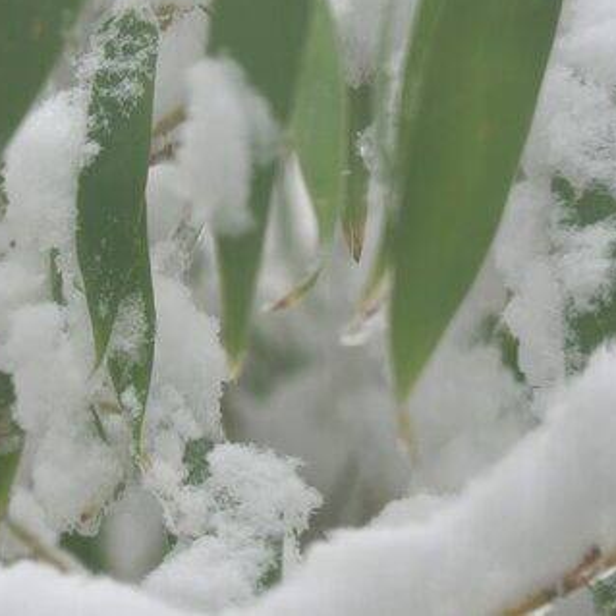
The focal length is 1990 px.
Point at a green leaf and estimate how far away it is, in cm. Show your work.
Position in the image: (120, 209)
Opposite edges: (120, 12), (136, 441)
Apparent size = sqrt((136 - 120)^2 + (441 - 12)^2) = 429 px
Real size: about 9.5 cm
Distance = focal length * real size / apparent size = 1990 * 9.5 / 429 = 44.1 cm
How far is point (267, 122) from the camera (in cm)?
32.9
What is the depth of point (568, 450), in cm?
33.9
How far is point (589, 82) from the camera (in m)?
0.452
